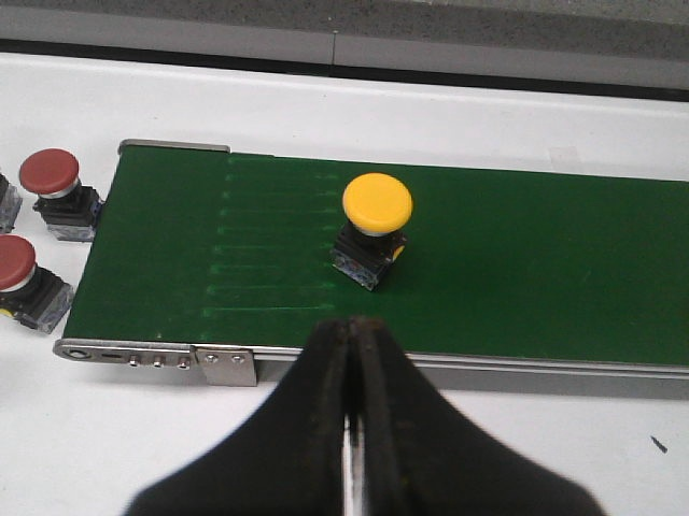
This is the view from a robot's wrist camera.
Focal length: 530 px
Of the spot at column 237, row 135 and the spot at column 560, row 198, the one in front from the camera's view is the spot at column 560, row 198.
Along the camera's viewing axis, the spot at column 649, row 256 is 37.2 cm out.
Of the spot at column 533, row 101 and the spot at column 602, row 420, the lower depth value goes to the spot at column 602, row 420.
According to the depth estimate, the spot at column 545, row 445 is 36.8 cm from the camera.
